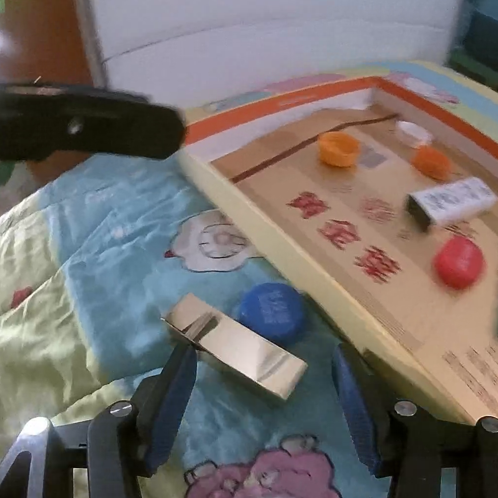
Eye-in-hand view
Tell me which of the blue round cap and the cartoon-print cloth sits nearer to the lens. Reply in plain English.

The blue round cap, it seems.

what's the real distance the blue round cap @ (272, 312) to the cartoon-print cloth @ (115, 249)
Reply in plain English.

Approximately 10.3 cm.

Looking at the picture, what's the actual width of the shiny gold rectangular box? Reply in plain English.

Maybe 1.8 cm.

